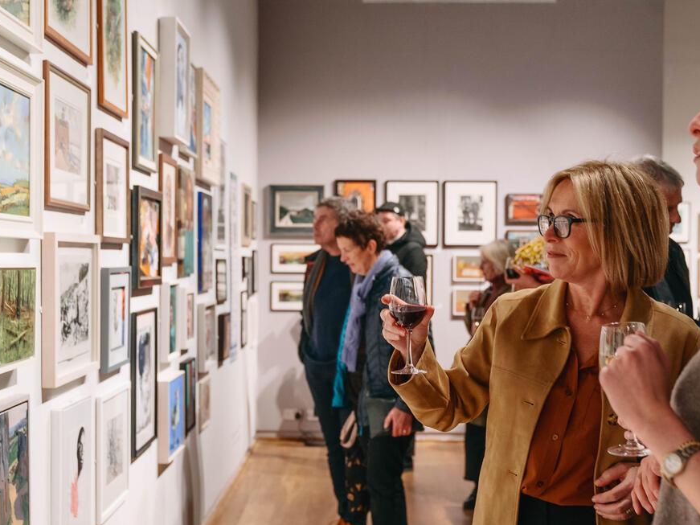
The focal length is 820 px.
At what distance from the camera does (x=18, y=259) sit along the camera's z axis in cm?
200

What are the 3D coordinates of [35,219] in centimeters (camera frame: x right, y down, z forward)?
(-79, -11, 206)

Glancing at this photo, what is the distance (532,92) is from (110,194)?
5698mm

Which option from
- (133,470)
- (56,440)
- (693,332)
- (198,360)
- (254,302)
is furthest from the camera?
(254,302)

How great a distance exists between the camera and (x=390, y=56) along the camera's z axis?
7702 millimetres

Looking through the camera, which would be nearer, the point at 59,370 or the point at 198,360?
the point at 59,370

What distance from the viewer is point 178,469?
3.98 metres

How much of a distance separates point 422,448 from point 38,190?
224 inches

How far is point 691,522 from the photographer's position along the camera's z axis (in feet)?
3.79

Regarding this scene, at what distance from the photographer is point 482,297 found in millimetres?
5324

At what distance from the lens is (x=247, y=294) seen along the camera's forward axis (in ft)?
21.3

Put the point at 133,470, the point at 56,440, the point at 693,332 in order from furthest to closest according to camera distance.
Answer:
the point at 133,470 > the point at 56,440 > the point at 693,332

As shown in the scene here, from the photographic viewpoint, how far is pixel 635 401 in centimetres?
117

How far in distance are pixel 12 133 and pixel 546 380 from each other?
137 cm

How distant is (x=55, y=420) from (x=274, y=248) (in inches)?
211

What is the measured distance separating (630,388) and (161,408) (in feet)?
8.83

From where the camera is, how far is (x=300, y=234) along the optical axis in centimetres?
756

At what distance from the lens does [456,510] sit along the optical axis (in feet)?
17.5

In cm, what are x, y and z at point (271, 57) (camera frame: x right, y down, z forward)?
(-73, -190, 763)

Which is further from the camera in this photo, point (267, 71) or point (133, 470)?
point (267, 71)

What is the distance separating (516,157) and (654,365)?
264 inches

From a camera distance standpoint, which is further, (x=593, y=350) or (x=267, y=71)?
(x=267, y=71)

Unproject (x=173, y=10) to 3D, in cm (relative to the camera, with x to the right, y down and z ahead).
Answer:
(-83, -118, 383)
